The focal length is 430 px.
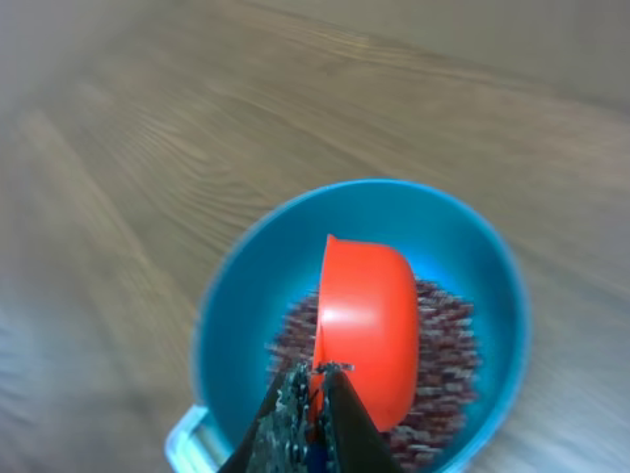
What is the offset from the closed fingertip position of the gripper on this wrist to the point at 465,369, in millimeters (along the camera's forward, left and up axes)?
(133, -79, -37)

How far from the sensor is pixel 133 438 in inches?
12.86

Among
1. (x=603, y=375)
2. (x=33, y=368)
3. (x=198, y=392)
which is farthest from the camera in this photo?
(x=33, y=368)

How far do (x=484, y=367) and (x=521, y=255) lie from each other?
0.114 m

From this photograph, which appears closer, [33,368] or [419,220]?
[419,220]

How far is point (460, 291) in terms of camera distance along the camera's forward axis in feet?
0.837

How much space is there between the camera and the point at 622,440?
0.226m

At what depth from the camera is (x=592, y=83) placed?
0.355 metres

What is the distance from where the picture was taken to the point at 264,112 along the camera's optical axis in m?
0.518

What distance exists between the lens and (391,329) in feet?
0.411

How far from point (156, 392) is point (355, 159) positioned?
27.1cm

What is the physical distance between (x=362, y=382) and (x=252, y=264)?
0.157 metres

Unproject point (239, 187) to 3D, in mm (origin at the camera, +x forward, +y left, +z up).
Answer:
(452, 79, 52)

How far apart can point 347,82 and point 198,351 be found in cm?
37.4

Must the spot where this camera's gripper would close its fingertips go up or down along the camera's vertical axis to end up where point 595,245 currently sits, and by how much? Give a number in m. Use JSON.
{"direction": "up", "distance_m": 0.028}

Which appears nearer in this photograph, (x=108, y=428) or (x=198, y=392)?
(x=198, y=392)

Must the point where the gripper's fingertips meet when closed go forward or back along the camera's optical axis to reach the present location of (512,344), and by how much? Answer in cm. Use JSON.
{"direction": "forward", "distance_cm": 9.5}

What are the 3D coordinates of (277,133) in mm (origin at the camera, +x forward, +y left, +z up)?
(484, 42, 117)

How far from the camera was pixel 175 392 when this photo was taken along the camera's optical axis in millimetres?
337

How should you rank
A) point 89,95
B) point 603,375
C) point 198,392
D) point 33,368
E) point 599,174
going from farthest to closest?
point 89,95, point 33,368, point 599,174, point 603,375, point 198,392

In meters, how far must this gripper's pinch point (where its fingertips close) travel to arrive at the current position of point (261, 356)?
0.179

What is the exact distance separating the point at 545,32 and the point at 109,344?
1.541 ft

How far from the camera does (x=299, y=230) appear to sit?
0.896ft

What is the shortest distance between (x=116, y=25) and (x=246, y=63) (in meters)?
0.353

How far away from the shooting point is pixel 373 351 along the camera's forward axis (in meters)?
0.122

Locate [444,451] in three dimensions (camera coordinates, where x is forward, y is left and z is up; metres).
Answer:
(0.204, -0.062, -0.104)

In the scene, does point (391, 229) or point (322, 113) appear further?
point (322, 113)
